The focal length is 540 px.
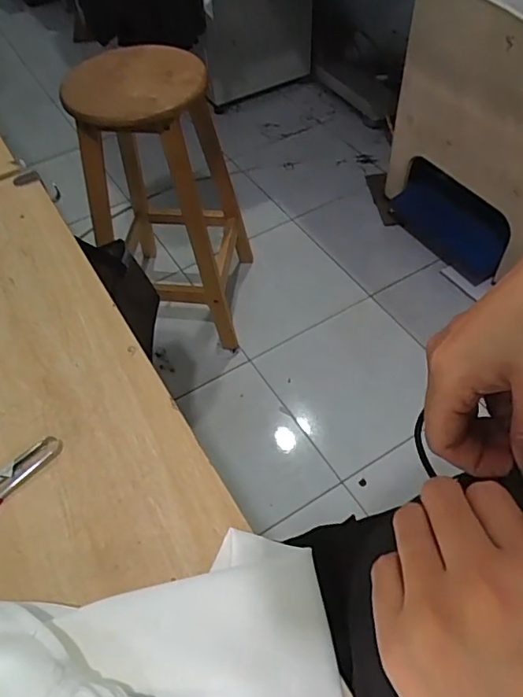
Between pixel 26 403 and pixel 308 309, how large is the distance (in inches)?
42.53

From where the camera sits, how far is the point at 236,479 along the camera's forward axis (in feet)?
3.906

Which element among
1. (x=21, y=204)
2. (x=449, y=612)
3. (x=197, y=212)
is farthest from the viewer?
(x=197, y=212)

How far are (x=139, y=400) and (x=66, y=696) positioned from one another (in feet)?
0.696

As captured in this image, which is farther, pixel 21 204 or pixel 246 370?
pixel 246 370

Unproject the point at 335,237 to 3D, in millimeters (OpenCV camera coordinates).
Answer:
(220, -331, 1606)

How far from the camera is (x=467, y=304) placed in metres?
1.460

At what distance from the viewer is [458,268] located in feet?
4.992

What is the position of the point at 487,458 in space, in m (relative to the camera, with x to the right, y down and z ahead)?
(0.114, 0.056, 0.272)

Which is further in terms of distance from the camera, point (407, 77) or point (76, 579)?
point (407, 77)

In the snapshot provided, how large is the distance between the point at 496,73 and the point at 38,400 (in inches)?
45.17

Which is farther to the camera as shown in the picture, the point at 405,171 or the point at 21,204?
the point at 405,171

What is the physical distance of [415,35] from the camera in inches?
46.58

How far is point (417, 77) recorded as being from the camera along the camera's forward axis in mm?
1265

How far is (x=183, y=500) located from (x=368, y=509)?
2.747ft

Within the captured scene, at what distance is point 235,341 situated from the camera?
137.9 centimetres

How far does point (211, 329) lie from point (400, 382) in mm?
511

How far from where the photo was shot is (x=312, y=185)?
173.7 centimetres

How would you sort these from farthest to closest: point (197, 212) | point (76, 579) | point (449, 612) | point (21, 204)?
1. point (197, 212)
2. point (21, 204)
3. point (76, 579)
4. point (449, 612)

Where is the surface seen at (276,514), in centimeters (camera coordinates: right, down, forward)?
(3.2, 36.0, 116.1)

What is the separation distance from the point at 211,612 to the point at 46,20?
2.514 metres

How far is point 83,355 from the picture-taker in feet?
1.490

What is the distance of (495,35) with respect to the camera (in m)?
1.073
